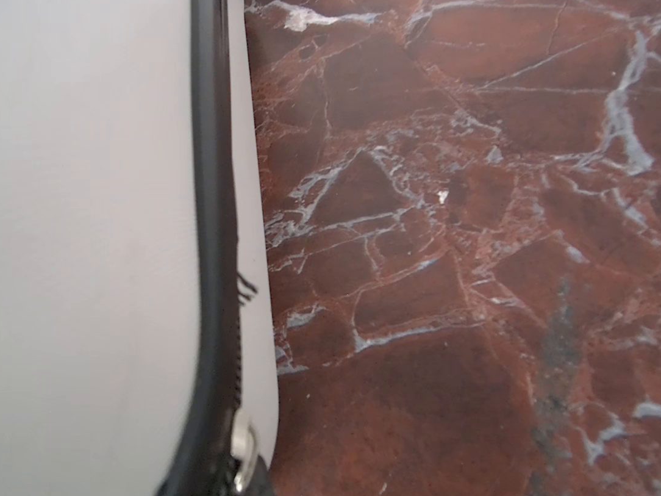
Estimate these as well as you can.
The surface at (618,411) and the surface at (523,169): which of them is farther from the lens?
the surface at (523,169)
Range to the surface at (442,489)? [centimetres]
approximately 15.7 centimeters
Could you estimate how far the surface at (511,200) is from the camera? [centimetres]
approximately 20.2 centimeters
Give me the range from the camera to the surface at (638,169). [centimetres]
approximately 20.0 centimeters
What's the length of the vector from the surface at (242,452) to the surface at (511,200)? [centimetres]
approximately 16.1 centimeters
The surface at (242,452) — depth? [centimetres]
approximately 8.4 centimeters
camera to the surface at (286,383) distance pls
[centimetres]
approximately 17.9 centimeters
